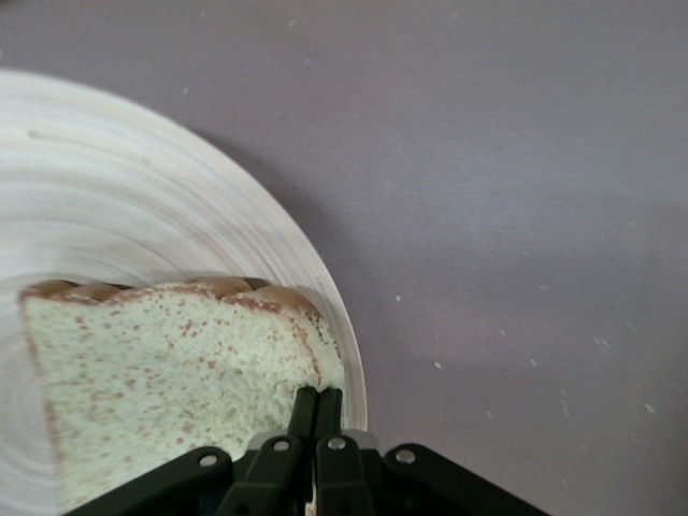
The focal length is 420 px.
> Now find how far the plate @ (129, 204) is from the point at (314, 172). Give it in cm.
8.5
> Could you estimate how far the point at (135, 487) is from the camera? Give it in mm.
99
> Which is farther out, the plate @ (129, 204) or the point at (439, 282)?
point at (439, 282)
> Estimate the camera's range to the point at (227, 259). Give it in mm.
180
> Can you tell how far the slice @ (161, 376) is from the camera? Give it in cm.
17.4
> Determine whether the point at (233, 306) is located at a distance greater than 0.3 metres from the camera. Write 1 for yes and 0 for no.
0
